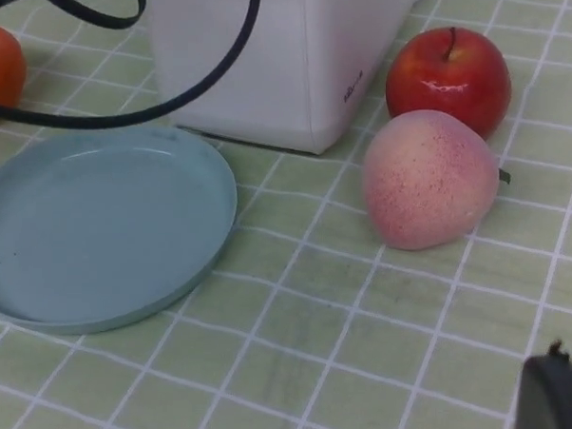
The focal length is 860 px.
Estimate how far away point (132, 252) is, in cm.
55.9
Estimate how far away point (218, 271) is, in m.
0.54
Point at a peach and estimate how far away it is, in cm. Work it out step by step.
Location: (431, 174)
Opposite edges: (364, 199), (494, 155)
Size in the image = √((494 − 364)² + (199 − 155)²) = 137 px
Real size ≈ 7.8 cm
Distance from the camera = focal length × real size / size in the image = 860 × 7.8 / 137 = 49.0 cm
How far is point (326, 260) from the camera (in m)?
0.53
